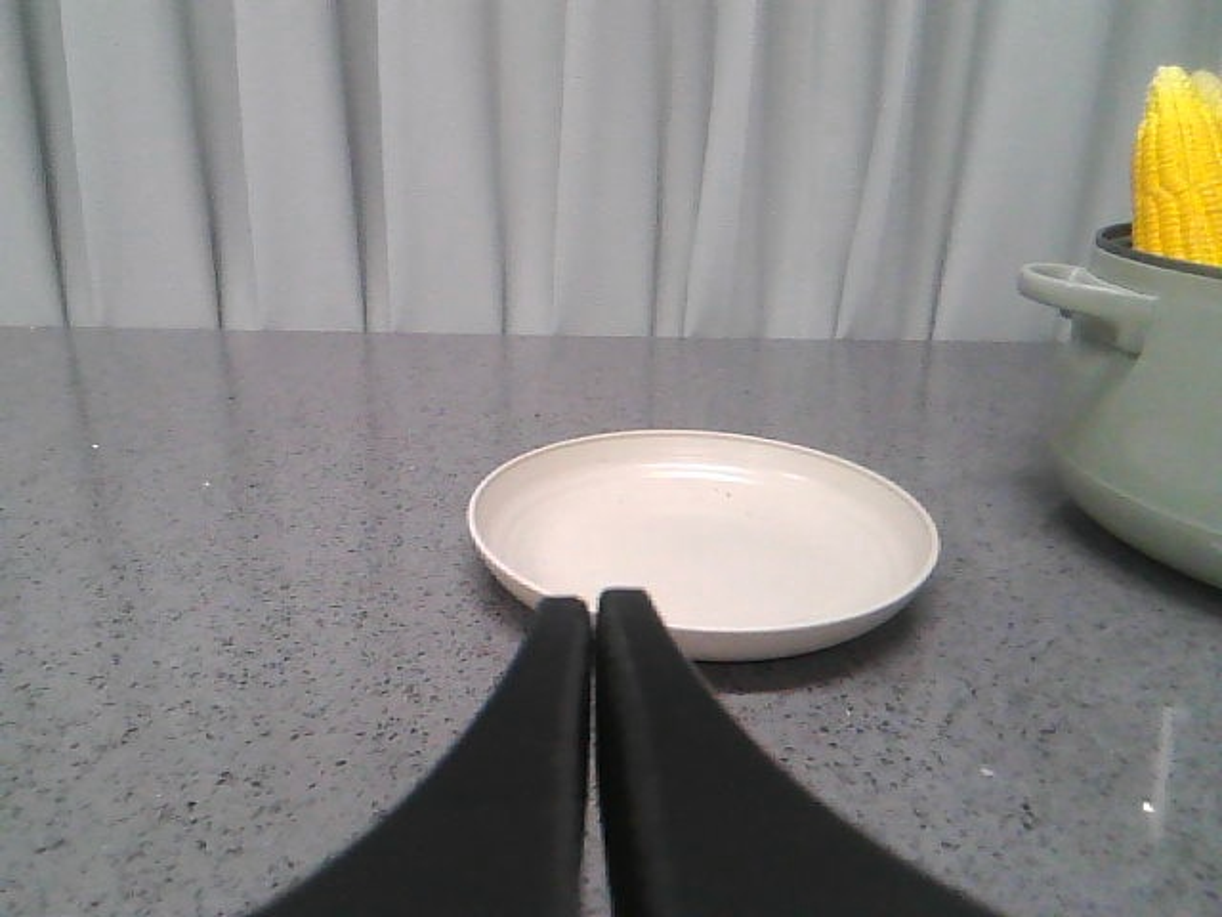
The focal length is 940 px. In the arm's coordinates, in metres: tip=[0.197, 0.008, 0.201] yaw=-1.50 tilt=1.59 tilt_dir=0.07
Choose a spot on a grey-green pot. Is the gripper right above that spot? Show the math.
Grey-green pot: at (1138, 419)
Going straight down, the gripper lands: below the picture
Offset right in the picture: about 0.232 m
Offset up in the picture: about 0.259 m
Picture right, in the arm's axes = (cos(yaw), sin(yaw)) = (cos(-1.50), sin(-1.50)) = (0.071, -0.997)
Picture up, in the arm's axes = (-sin(yaw), cos(yaw)) = (0.997, 0.071)
Move = offset right * picture right + offset up * picture up = 0.232 * (0.071, -0.997) + 0.259 * (0.997, 0.071) = (0.275, -0.213) m
New position = tip + move = (0.197, 0.008) + (0.275, -0.213) = (0.472, -0.205) m
Length of the move = sqrt(0.275^2 + (-0.213)^2) = 0.348 m
Lined up (within 0.02 m)? 0.348 >= 0.02, so no
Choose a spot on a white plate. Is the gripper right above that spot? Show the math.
White plate: at (770, 549)
Going straight down, the gripper lands: below the picture
Offset right in the picture: about 0.087 m
Offset up in the picture: about 0.266 m
Picture right, in the arm's axes = (cos(yaw), sin(yaw)) = (cos(-1.50), sin(-1.50)) = (0.071, -0.997)
Picture up, in the arm's axes = (-sin(yaw), cos(yaw)) = (0.997, 0.071)
Move = offset right * picture right + offset up * picture up = 0.087 * (0.071, -0.997) + 0.266 * (0.997, 0.071) = (0.271, -0.068) m
New position = tip + move = (0.197, 0.008) + (0.271, -0.068) = (0.468, -0.060) m
Length of the move = sqrt(0.271^2 + (-0.068)^2) = 0.279 m
Lined up (within 0.02 m)? 0.279 >= 0.02, so no
